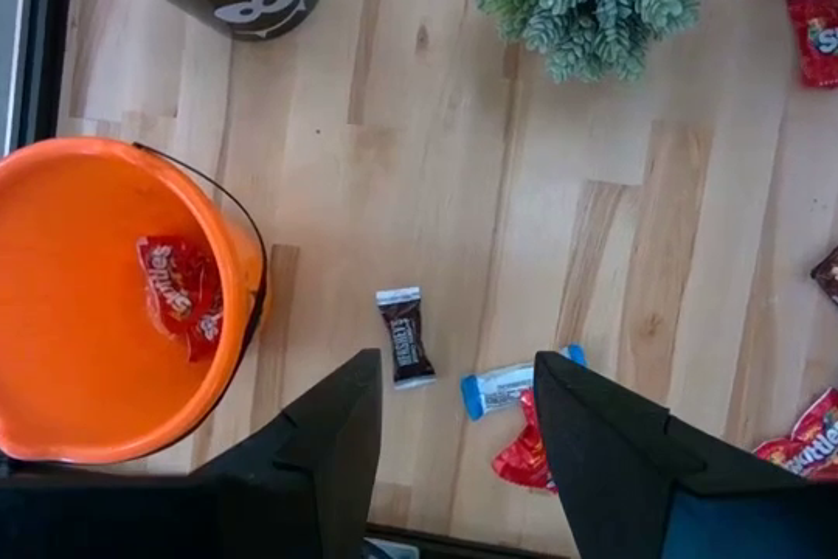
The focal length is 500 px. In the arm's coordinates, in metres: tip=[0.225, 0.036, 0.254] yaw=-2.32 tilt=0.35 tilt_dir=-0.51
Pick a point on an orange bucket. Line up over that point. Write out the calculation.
Orange bucket: at (87, 390)
Going straight down, the gripper lands at: (460, 308)
Gap right in the image ≈ -0.224 m
Gap up in the image ≈ -0.046 m
Image right, in the arm's axes = (cos(yaw), sin(yaw)) = (cos(-2.32), sin(-2.32)) = (-0.681, -0.732)
Image up, in the arm's axes = (-sin(yaw), cos(yaw)) = (0.732, -0.681)
Move = gap right × image right + gap up × image up = -0.224 × (-0.681, -0.732) + (-0.046) × (0.732, -0.681) = (0.119, 0.195) m
Target = tip + move = (0.225, 0.036) + (0.119, 0.195) = (0.344, 0.231) m
Length of the move = √(0.119² + 0.195²) = 0.228 m
Lined up to begin with (within 0.02 m)? 0.228 ≥ 0.02, so no
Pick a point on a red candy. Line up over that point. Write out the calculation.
Red candy: at (522, 460)
Going straight down, the gripper lands at: (460, 308)
Gap right in the image ≈ 0.043 m
Gap up in the image ≈ -0.106 m
Image right, in the arm's axes = (cos(yaw), sin(yaw)) = (cos(-2.32), sin(-2.32)) = (-0.681, -0.732)
Image up, in the arm's axes = (-sin(yaw), cos(yaw)) = (0.732, -0.681)
Move = gap right × image right + gap up × image up = 0.043 × (-0.681, -0.732) + (-0.106) × (0.732, -0.681) = (-0.107, 0.041) m
Target = tip + move = (0.225, 0.036) + (-0.107, 0.041) = (0.118, 0.077) m
Length of the move = √((-0.107)² + 0.041²) = 0.115 m
Lined up to begin with (within 0.02 m)? 0.115 ≥ 0.02, so no
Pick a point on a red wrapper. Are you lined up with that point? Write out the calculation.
Red wrapper: at (832, 449)
Going straight down, the gripper lands at: (460, 308)
Gap right in the image ≈ 0.256 m
Gap up in the image ≈ -0.096 m
Image right, in the arm's axes = (cos(yaw), sin(yaw)) = (cos(-2.32), sin(-2.32)) = (-0.681, -0.732)
Image up, in the arm's axes = (-sin(yaw), cos(yaw)) = (0.732, -0.681)
Move = gap right × image right + gap up × image up = 0.256 × (-0.681, -0.732) + (-0.096) × (0.732, -0.681) = (-0.245, -0.122) m
Target = tip + move = (0.225, 0.036) + (-0.245, -0.122) = (-0.020, -0.086) m
Length of the move = √((-0.245)² + (-0.122)²) = 0.274 m
Lined up (within 0.02 m)? 0.274 ≥ 0.02, so no
